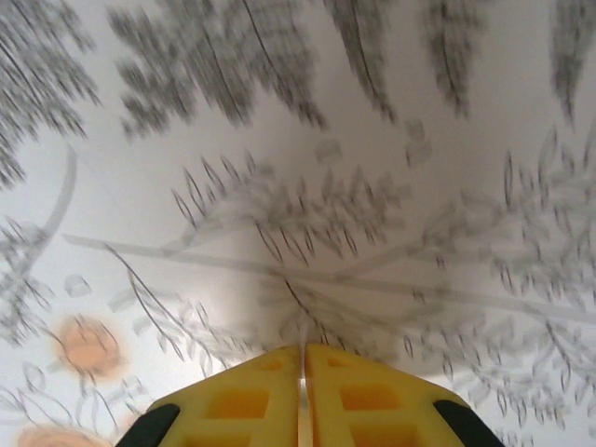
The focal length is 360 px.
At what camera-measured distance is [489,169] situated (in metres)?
0.07

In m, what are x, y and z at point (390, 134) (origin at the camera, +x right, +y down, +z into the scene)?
(0.017, -0.017, 0.068)

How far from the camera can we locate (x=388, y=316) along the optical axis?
0.08 m

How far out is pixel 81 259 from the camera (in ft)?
0.29

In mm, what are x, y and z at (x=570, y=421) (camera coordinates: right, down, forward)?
(68, 50, 91)

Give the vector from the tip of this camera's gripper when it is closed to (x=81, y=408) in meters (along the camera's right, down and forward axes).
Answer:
(-0.068, 0.021, 0.017)

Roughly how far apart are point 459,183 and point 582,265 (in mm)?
32

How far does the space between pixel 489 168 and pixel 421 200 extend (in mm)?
14

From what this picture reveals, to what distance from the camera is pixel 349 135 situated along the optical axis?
0.227 feet

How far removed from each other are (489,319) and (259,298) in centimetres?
5.3

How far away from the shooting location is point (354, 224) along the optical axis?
76 millimetres

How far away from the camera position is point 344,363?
80mm

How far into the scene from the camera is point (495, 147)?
0.07 metres

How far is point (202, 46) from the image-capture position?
0.215 ft

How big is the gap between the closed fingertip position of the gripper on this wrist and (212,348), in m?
0.02

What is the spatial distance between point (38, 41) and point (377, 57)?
64mm

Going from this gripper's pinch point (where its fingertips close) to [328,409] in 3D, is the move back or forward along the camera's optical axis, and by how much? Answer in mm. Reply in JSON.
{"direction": "back", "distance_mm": 32}

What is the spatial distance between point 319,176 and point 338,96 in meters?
0.02

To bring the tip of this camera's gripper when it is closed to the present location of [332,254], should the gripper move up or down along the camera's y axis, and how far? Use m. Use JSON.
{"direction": "up", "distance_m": 0.029}

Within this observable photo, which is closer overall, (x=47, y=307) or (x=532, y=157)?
(x=532, y=157)

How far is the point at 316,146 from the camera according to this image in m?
0.07

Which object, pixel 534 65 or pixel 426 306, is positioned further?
pixel 426 306

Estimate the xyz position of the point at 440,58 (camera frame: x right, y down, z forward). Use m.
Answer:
(0.024, -0.028, 0.062)
